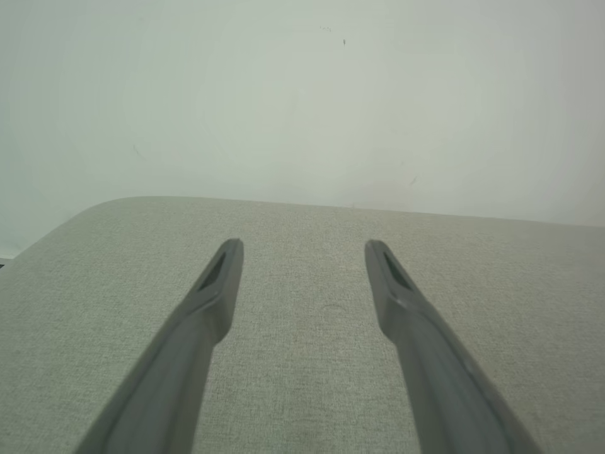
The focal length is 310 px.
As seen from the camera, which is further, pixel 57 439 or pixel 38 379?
pixel 38 379

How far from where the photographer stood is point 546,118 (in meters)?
0.593

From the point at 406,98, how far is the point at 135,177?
0.568 m

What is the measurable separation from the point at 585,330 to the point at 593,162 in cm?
55.6

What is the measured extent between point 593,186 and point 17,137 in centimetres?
122.8

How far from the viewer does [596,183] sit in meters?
0.657

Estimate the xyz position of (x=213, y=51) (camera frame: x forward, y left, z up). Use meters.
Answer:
(0.525, 0.158, 0.312)

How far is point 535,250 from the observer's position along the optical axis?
39.7 centimetres

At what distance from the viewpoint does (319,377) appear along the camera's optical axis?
0.219 meters

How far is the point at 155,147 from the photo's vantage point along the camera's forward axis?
60.1cm

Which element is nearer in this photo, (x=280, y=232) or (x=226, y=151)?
(x=280, y=232)

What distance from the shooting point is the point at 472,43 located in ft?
1.737

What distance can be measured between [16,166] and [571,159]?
1.174 meters

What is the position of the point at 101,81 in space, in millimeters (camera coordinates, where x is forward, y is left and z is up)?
(541, 378, 273)

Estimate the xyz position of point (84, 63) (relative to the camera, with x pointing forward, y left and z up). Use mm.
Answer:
(525, 400, 301)

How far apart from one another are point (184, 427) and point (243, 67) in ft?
1.923

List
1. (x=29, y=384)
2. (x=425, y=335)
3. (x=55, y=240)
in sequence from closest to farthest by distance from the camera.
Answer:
(x=425, y=335), (x=29, y=384), (x=55, y=240)

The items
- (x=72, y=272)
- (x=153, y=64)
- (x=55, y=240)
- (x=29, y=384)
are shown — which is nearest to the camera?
(x=29, y=384)

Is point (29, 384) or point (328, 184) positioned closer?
point (29, 384)

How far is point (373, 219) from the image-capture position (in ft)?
1.449

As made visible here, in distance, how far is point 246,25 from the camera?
1.669ft

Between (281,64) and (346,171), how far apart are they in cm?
24.0

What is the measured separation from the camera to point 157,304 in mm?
266
